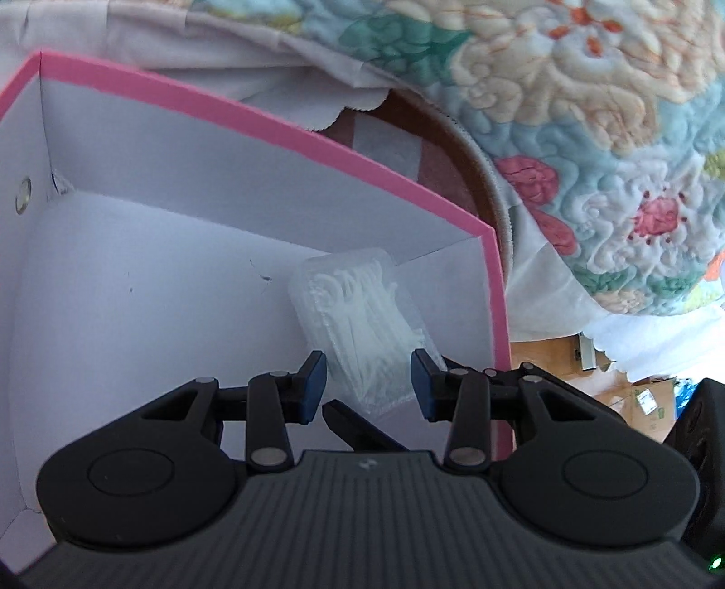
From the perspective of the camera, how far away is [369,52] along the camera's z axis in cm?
15.2

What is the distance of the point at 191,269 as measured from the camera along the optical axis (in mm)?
195

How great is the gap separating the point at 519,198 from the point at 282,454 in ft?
0.745

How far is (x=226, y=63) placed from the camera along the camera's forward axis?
0.536 ft

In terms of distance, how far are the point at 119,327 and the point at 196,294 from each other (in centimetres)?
5.5

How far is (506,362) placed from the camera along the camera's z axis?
0.203 metres

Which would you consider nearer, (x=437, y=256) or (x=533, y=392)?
(x=533, y=392)

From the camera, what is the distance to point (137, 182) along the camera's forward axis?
0.159m

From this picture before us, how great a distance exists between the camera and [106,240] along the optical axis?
0.162 metres

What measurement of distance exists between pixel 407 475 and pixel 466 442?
1.6 cm

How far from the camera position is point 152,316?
172mm

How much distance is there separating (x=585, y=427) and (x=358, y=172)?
14.8cm

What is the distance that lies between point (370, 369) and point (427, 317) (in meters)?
0.118

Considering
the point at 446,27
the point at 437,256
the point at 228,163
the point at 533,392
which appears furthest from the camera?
the point at 437,256

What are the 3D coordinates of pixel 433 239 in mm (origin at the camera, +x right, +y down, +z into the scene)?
(48, -30, 235)

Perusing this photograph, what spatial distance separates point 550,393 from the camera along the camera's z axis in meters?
0.082

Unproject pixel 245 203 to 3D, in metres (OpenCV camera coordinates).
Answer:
(-0.071, -0.047, 0.190)

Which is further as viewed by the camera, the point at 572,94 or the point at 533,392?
the point at 572,94

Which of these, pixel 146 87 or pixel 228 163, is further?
pixel 228 163

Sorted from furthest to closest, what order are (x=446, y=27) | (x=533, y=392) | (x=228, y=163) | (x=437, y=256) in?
(x=437, y=256) → (x=228, y=163) → (x=446, y=27) → (x=533, y=392)

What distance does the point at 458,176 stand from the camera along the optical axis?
23.1 cm

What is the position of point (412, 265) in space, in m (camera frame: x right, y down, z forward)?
(0.038, -0.013, 0.274)

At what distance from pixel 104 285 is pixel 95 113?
10.0cm
